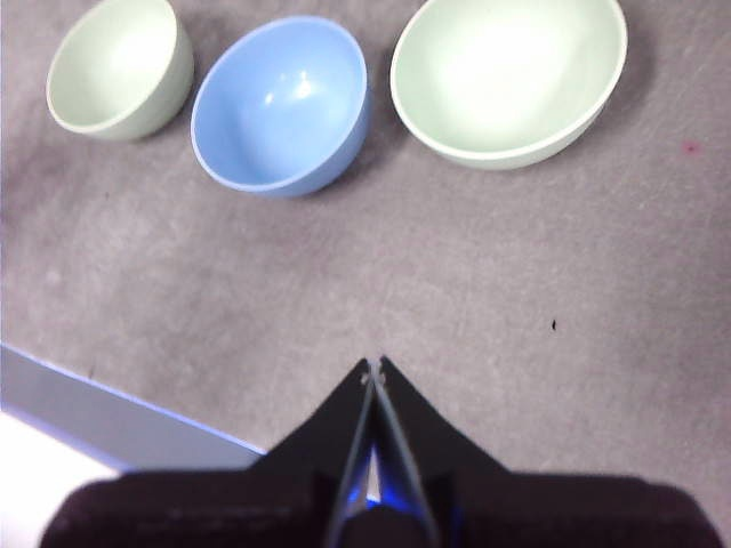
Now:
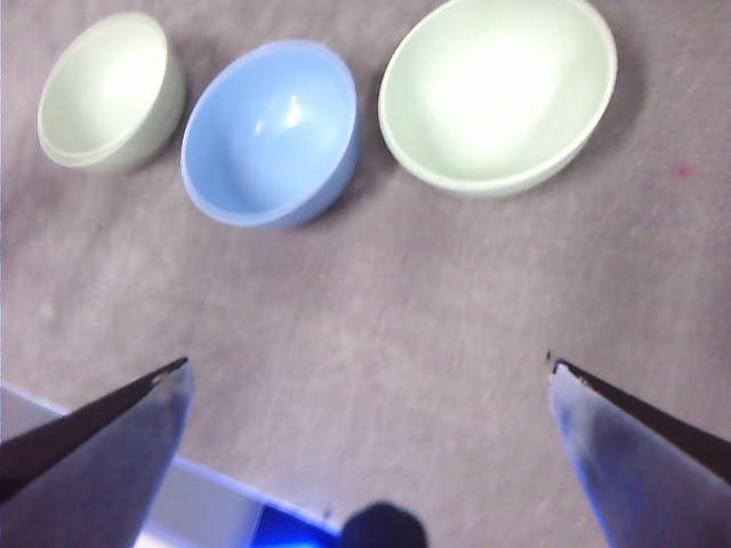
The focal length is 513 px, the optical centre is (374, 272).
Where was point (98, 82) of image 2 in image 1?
[109, 51]
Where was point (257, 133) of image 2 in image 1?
[266, 105]
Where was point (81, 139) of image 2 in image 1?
[90, 112]
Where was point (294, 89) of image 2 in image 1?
[304, 62]
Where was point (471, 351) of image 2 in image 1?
[476, 319]
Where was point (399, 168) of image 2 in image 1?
[408, 141]
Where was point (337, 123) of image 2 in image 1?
[348, 96]
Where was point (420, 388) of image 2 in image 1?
[425, 356]
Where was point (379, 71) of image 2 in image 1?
[389, 48]
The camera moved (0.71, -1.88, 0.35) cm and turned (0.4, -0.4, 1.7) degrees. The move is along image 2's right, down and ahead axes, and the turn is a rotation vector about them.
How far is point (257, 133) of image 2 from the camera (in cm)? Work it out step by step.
Match in image 1: (266, 105)
Lens distortion: small
Without the rotation = (266, 105) rotated by (-0.4, 0.4, -1.7) degrees = (265, 112)
Parallax in y = 112 - 133 = -21 px
Pixels from centre = 112 - 272 = -160 px
Depth = (focal length × move down - pixels from centre × move ahead) / parallax = (513 × (-1.88) - (-160) × 0.35) / (-21) = (-964.44 - (-56)) / (-21) = -908.44 / (-21) = 43.3 cm
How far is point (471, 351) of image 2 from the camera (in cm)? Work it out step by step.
Match in image 1: (476, 319)
Lens distortion: small
Without the rotation = (476, 319) rotated by (-0.4, 0.4, -1.7) degrees = (481, 320)
Parallax in y = 320 - 351 = -31 px
Pixels from centre = 320 - 272 = 48 px
Depth = (focal length × move down - pixels from centre × move ahead) / parallax = (513 × (-1.88) - 48 × 0.35) / (-31) = (-964.44 - 16.8) / (-31) = -981.24 / (-31) = 31.7 cm
